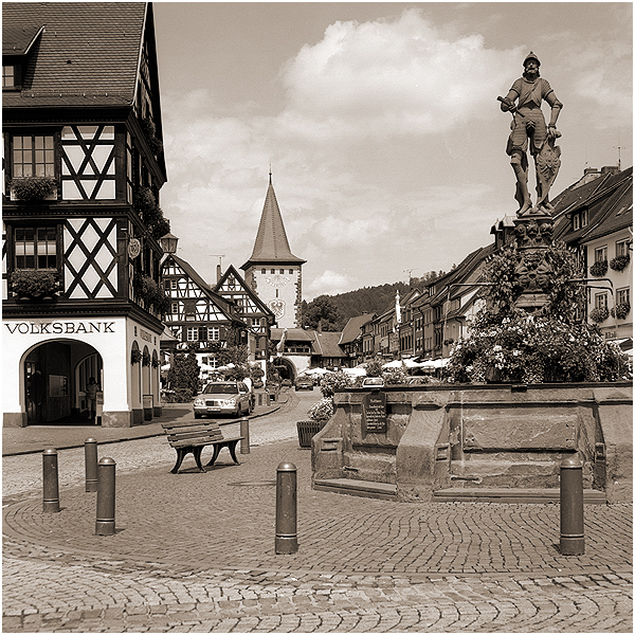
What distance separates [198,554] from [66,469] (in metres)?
9.52

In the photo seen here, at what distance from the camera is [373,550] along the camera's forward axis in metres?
8.17

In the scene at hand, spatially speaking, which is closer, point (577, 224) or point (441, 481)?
point (441, 481)

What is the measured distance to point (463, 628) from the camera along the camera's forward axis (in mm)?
5793

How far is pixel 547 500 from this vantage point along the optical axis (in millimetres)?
10430

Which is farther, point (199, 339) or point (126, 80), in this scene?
point (199, 339)

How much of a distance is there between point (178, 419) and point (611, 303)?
74.0ft

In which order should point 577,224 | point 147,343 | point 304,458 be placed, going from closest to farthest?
point 304,458
point 147,343
point 577,224

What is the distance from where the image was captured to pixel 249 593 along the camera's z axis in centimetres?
677

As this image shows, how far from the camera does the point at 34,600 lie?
6695mm

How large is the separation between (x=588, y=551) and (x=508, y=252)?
248 inches

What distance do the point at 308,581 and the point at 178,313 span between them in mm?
70180

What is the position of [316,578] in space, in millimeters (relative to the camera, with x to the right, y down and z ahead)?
(-4, 2084, 7188)

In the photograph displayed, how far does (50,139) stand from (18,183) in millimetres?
1851

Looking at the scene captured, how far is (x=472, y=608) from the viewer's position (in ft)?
20.5

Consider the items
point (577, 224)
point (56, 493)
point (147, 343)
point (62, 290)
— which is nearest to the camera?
point (56, 493)

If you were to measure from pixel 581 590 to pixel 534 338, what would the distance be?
6127 mm

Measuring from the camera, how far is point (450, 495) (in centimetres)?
1059

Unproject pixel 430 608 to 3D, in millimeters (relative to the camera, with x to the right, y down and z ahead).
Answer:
(786, 2025, 6270)

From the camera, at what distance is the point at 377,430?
11.7 m

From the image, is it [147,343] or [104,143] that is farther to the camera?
[147,343]

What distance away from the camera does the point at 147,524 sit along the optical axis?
998 cm

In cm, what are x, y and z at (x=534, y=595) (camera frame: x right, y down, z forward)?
(159, 203, 656)
